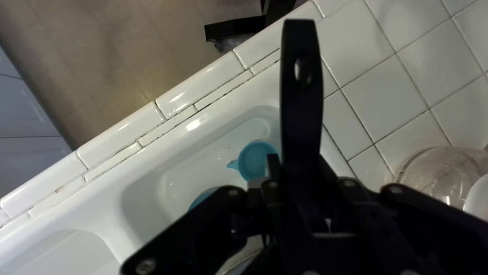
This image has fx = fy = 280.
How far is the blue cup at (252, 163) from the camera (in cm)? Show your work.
Physical span ~ 9.6 cm
Endpoints: (240, 175), (271, 145)
Span in pixels = sqrt((271 - 240)**2 + (175 - 145)**2) = 43 px
Depth = focal length * physical span / span in pixels = 280 * 9.6 / 43 = 62.5 cm
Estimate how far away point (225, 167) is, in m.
0.666
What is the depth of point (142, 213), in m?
0.570
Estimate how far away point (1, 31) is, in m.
1.392
